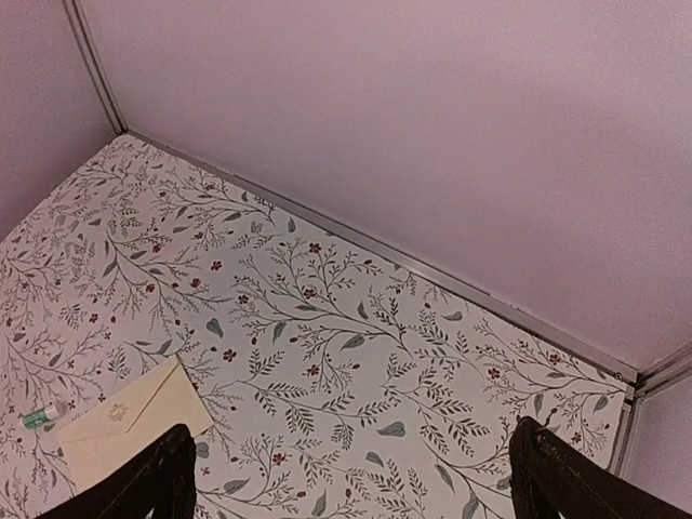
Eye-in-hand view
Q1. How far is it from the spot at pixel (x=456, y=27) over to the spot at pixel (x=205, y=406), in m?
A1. 0.477m

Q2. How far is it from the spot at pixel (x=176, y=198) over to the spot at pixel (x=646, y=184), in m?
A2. 0.670m

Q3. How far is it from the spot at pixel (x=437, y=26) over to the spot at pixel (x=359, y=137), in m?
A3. 0.176m

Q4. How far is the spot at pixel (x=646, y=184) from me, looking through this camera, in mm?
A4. 260mm

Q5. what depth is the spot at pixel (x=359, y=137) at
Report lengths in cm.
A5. 43.0cm

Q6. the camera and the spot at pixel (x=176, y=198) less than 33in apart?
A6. yes

